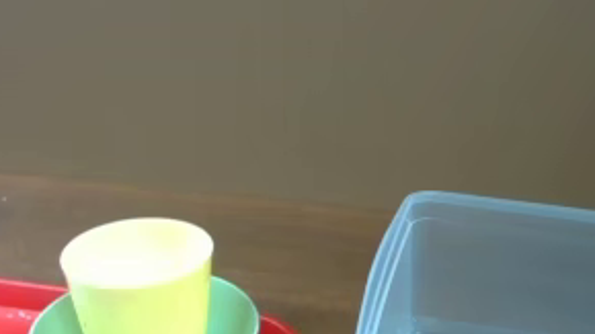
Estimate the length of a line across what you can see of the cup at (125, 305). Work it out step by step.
Real size: about 6.5 cm
Endpoints: (75, 308), (208, 301)
Size in the image = sqrt((208 - 75)^2 + (308 - 301)^2) = 133 px
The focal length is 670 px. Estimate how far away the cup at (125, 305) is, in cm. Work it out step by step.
Distance from the camera = focal length * real size / size in the image = 670 * 6.5 / 133 = 32.7 cm
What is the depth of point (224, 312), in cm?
39.2
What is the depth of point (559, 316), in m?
0.42
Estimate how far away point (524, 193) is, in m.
0.61
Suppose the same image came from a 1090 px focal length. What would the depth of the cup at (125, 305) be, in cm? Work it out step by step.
Distance from the camera = focal length * real size / size in the image = 1090 * 6.5 / 133 = 53.3 cm
